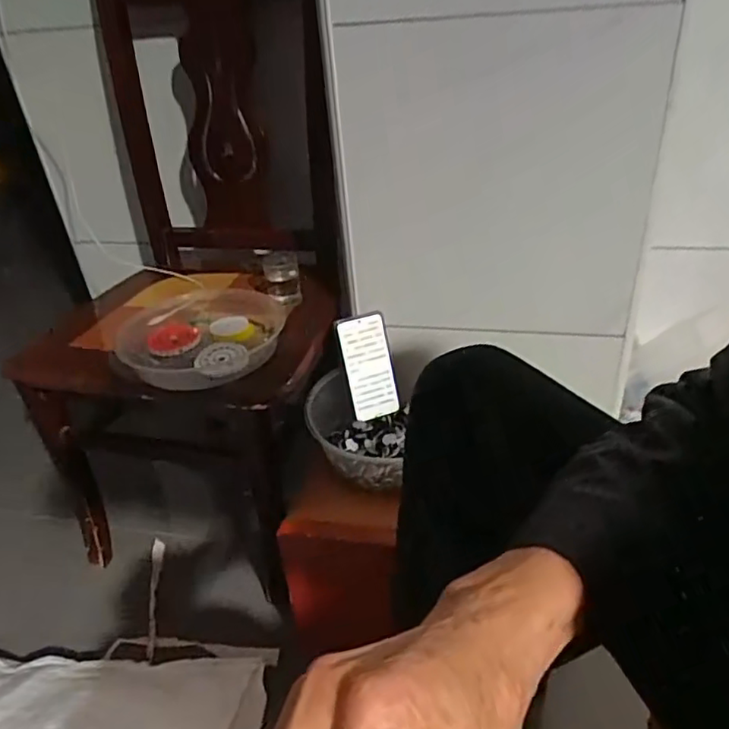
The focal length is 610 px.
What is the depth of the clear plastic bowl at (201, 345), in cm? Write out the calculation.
Edge pixels: (123, 364), (287, 309)
True span across the view ≈ 25.6 cm
Span in pixels = sqrt((287 - 123)^2 + (364 - 309)^2) = 173 px
Distance = focal length * true span / span in pixels = 610 * 25.6 / 173 = 90.3 cm
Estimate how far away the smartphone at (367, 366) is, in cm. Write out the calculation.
Edge pixels: (357, 316), (380, 417)
True span across the view ≈ 16.0 cm
Span in pixels = sqrt((380 - 357)^2 + (417 - 316)^2) = 104 px
Distance = focal length * true span / span in pixels = 610 * 16.0 / 104 = 93.8 cm
